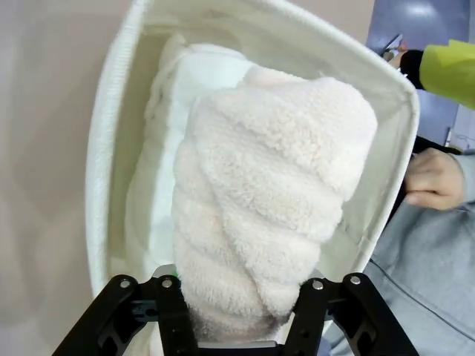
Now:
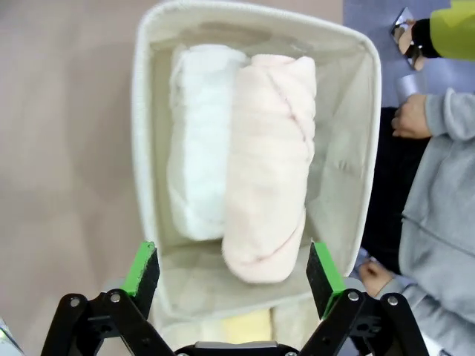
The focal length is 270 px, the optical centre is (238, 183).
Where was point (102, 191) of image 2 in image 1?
[45, 205]
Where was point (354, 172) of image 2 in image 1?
[351, 233]
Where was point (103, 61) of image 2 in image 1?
[69, 35]
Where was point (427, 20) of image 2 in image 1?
[421, 52]
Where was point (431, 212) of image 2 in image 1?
[400, 261]
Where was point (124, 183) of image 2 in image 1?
[72, 199]
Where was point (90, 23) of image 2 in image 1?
out of view
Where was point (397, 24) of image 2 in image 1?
[387, 48]
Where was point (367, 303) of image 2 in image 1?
on the gripper
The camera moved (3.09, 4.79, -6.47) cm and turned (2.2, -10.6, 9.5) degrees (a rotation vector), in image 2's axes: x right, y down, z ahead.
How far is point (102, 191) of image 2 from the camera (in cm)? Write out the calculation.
In image 1: (45, 205)
Lens distortion: too large to triangulate
Estimated depth ≈ 31.1 cm
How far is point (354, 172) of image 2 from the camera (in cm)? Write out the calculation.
In image 1: (351, 233)
Lens distortion: too large to triangulate
Estimated depth ≈ 28.2 cm
